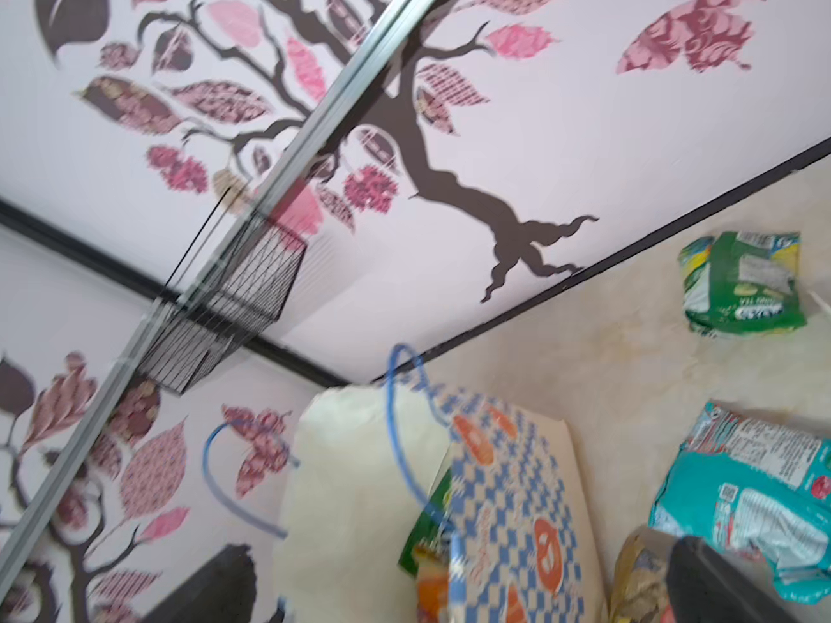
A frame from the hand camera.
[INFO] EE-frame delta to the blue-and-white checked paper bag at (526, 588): right by 4.5 centimetres, then down by 21.6 centimetres, then forward by 13.8 centimetres
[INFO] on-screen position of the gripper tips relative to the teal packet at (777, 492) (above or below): below
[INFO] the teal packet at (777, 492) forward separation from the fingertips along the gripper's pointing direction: 18.8 centimetres
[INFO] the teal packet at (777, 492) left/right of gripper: right
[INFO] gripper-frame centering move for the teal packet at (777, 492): right by 24.9 centimetres, then down by 17.8 centimetres
